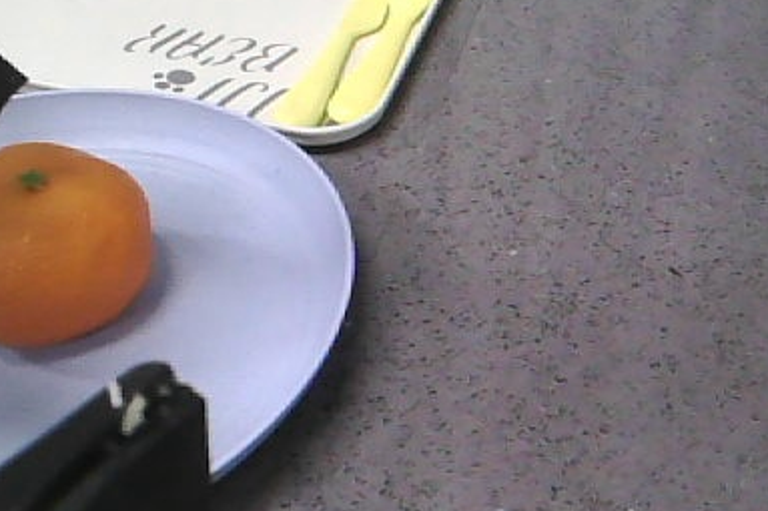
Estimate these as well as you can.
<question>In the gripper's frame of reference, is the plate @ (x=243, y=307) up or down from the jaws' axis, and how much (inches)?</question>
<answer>The up/down offset of the plate @ (x=243, y=307) from the tool axis, in the end effector's frame, is 4.5 in down.</answer>
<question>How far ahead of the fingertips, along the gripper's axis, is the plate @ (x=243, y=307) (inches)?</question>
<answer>9.1 in in the pointing direction.</answer>
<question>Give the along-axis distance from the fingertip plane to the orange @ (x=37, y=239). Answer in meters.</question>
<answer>0.192 m or so.</answer>
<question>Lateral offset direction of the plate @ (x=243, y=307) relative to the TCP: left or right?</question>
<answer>The answer is left.</answer>
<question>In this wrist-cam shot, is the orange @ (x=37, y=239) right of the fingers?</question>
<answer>no</answer>
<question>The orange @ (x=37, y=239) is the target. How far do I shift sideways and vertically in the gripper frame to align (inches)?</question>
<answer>You'd move 6.0 in to the left and 2.7 in down.</answer>
